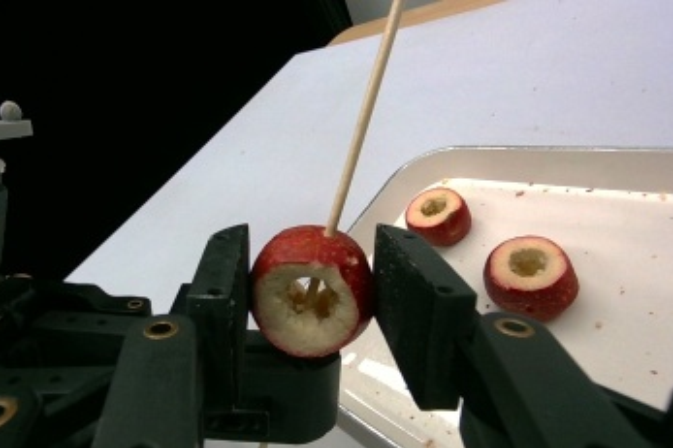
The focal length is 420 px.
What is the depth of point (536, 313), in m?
0.15
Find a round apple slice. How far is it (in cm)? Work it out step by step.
Position in the image: (313, 317)
Edge pixels: (312, 225), (312, 355)
Span in pixels = 355 − 225 = 130 px
True span ≈ 2.6 cm
Depth = focal length × true span / span in pixels = 420 × 2.6 / 130 = 8.4 cm
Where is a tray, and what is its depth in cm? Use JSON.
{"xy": [596, 198], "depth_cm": 18.0}
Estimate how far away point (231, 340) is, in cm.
7.0
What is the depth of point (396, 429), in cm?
15.9
